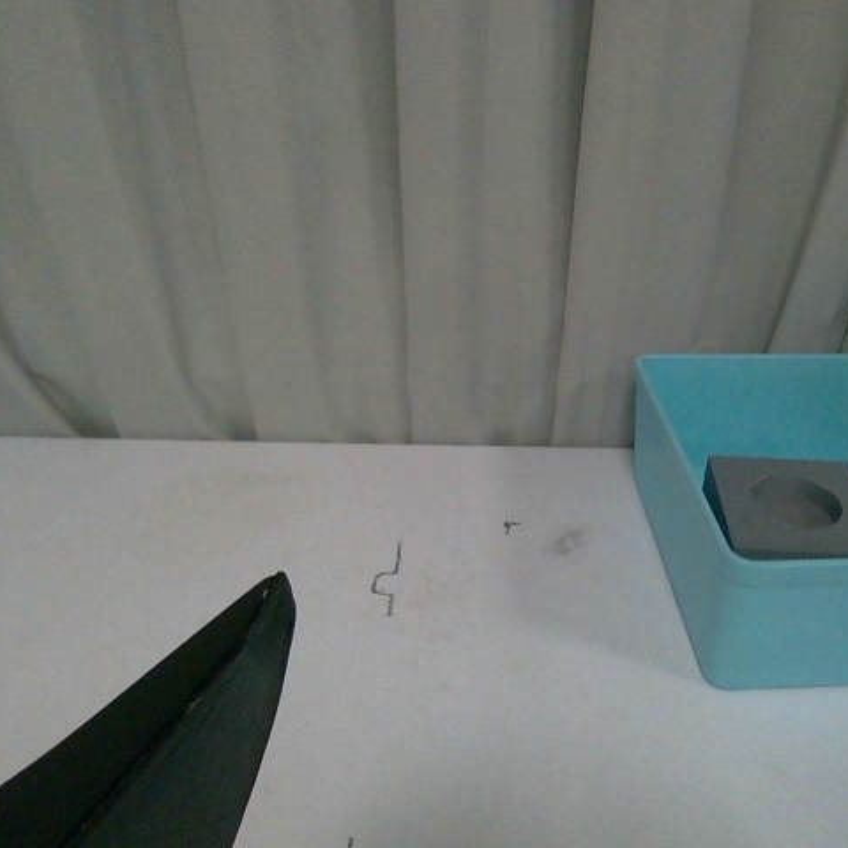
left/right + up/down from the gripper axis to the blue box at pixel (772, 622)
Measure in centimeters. Move 12.8 cm to the right and 19.2 cm down.
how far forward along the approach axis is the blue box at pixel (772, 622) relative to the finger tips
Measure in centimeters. Looks like 18.3 cm.
